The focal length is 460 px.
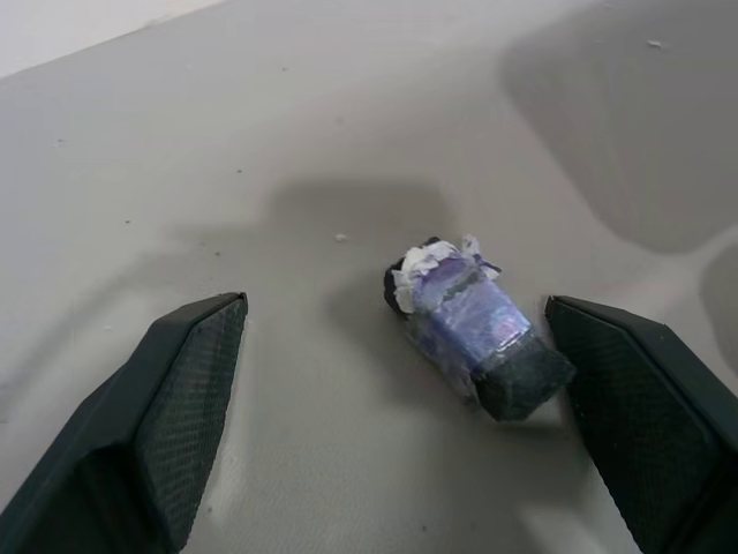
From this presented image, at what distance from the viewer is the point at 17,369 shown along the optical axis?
10.2 centimetres

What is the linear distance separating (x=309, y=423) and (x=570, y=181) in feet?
0.315

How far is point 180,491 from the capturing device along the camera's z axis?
0.069m

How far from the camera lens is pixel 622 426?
7.5 centimetres

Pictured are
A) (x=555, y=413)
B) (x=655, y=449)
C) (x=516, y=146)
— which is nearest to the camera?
(x=655, y=449)

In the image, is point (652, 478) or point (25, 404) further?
point (25, 404)

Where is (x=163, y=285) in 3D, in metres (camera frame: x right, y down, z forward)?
(-0.052, 0.002, 0.114)

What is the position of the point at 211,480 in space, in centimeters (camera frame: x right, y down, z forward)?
(-3.1, 4.0, 8.8)

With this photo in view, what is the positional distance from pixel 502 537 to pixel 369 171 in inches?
3.79

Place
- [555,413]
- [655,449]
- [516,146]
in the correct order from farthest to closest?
[516,146] > [555,413] > [655,449]

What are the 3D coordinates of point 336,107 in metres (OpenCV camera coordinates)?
(-0.010, -0.056, 0.148)

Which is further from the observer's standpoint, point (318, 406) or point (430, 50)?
point (430, 50)

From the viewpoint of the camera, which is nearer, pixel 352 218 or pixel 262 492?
pixel 262 492

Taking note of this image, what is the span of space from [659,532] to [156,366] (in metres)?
0.079

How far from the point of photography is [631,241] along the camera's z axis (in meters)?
0.116

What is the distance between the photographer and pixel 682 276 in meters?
0.110

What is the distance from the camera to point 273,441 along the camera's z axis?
3.61 inches

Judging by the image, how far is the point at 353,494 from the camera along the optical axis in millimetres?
86

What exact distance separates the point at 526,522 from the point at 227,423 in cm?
6.1

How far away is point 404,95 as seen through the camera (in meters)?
0.151

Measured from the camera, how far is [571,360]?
8.8 cm

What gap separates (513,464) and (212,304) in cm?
6.6
